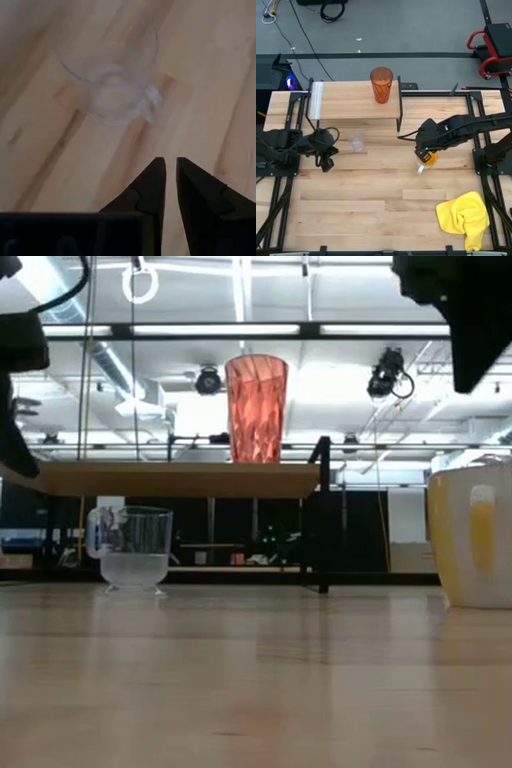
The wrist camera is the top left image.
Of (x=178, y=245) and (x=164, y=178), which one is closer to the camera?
(x=164, y=178)

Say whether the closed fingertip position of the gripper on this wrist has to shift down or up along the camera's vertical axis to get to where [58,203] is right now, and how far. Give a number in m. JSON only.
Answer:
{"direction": "down", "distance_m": 0.046}

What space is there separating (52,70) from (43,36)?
4.4 cm

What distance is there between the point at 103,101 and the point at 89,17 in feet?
0.357

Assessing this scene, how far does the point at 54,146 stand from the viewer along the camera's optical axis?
0.223 metres

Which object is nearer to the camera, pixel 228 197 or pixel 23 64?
pixel 228 197

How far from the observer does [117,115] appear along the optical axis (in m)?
0.233

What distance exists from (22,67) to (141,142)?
5.76 inches

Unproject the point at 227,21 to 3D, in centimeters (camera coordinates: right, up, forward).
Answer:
(12.4, 13.2, 27.3)

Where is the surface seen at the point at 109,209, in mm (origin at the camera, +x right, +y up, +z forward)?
(-5, -22, 62)

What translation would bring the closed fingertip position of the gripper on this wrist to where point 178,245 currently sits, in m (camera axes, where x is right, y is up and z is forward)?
(0.022, -0.081, 0.086)

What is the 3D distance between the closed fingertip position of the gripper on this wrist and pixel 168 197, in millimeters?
110

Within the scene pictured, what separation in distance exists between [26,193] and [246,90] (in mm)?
242

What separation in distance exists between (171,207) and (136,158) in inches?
2.16

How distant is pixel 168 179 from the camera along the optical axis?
0.213 meters

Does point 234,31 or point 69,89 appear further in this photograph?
point 234,31

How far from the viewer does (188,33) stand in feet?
0.877

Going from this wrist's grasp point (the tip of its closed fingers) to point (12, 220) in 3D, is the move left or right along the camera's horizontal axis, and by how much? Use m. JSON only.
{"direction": "left", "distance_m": 0.039}

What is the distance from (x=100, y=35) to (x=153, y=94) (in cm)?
9.4

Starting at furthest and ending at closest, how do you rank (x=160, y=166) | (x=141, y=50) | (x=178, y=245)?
(x=141, y=50) → (x=178, y=245) → (x=160, y=166)

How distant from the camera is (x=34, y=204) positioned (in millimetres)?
206

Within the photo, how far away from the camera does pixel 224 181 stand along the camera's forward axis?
0.211m

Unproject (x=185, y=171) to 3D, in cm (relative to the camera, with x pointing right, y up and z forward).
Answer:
(2.2, -1.7, 8.6)

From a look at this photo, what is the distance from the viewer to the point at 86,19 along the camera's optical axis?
272mm

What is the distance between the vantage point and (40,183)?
0.212 meters

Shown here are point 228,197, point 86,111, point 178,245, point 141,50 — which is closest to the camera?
point 228,197

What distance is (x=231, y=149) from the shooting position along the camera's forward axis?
221 mm
